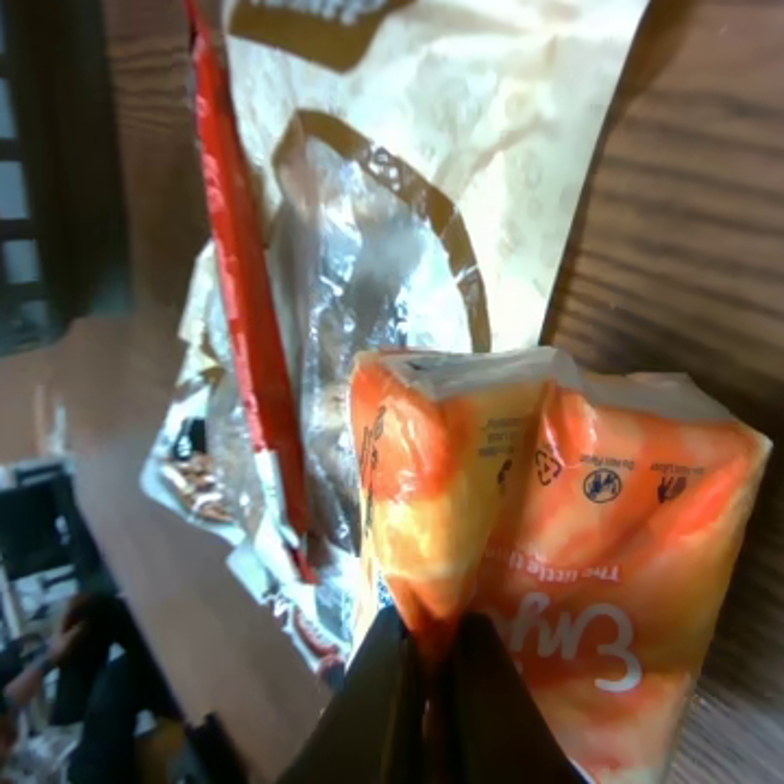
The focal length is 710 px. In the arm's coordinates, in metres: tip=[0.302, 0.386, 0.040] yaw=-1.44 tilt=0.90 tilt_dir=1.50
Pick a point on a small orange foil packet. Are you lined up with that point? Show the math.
Small orange foil packet: pixel (565, 534)
Where the gripper would land, going straight down: (665, 538)
Error right in the image ≈ 0.009 m (as if seen from straight overhead; perspective puts the point's pixel left of the landing spot)
Error up in the image ≈ 0.017 m
Image right, in the arm's axes = (cos(yaw), sin(yaw)) = (cos(-1.44), sin(-1.44)) = (0.130, -0.991)
Image up, in the arm's axes = (-sin(yaw), cos(yaw)) = (0.991, 0.130)
Move = error right × image right + error up × image up = 0.009 × (0.130, -0.991) + 0.017 × (0.991, 0.130) = (0.018, -0.007) m
Goal = tip + move = (0.302, 0.386) + (0.018, -0.007) = (0.320, 0.379) m
Length of the move = √(0.018² + (-0.007)²) = 0.019 m
Lined up (within 0.02 m)? 0.019 < 0.02, so yes
